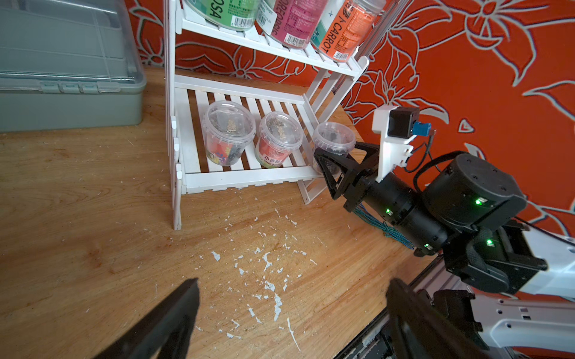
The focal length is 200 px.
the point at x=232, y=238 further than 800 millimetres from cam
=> Nope.
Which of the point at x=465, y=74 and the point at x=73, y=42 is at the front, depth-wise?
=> The point at x=73, y=42.
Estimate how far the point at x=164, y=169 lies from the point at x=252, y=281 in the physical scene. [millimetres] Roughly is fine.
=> 264 millimetres.
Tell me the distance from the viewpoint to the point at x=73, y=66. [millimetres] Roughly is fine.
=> 282 millimetres.
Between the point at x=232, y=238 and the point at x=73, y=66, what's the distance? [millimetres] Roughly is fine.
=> 339 millimetres.
